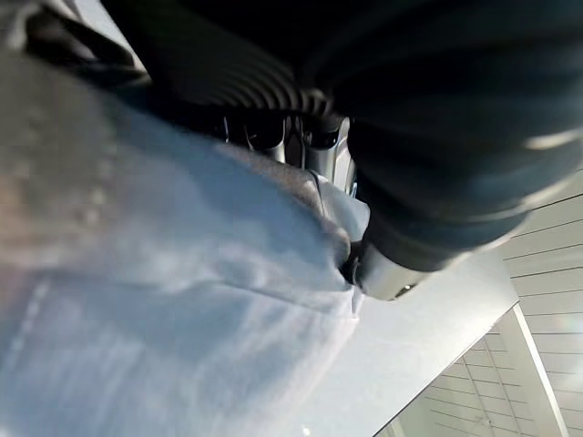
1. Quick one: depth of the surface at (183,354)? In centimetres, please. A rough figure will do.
12 cm.
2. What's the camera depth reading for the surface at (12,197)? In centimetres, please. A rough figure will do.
9 cm.
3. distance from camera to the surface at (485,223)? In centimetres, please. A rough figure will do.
7 cm.
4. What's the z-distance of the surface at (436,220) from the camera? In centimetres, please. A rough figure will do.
7 cm.
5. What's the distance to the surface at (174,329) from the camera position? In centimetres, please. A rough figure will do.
12 cm.
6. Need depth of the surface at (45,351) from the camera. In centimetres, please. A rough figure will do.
9 cm.
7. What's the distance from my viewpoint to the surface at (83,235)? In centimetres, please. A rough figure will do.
10 cm.
